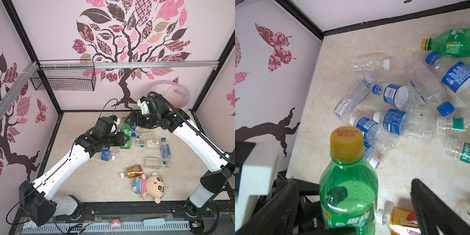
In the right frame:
<question>What's the z-distance of the spot at pixel <436, 101> from the camera? (in inches)</question>
<answer>12.5 inches from the camera.</answer>
<question>What's the z-distance of the spot at pixel <445, 82> from the camera? (in inches)</question>
<answer>12.2 inches from the camera.</answer>
<question>What's the z-distance of the spot at pixel <274, 95> from the camera? (in inches)</question>
<answer>24.3 inches from the camera.</answer>
<question>What's the z-distance of the spot at pixel <393, 48> from the camera? (in inches)</question>
<answer>17.6 inches from the camera.</answer>
<question>What's the z-distance of the spot at pixel <418, 31> from the camera? (in inches)</question>
<answer>16.0 inches from the camera.</answer>
<question>What's the z-distance of the spot at pixel <262, 109> from the camera? (in inches)</question>
<answer>23.3 inches from the camera.</answer>
<question>Judging from the image, how far is the spot at pixel <262, 109> from the spot at pixel <393, 48>? (in inches)</question>
<answer>Roughly 23.3 inches.</answer>
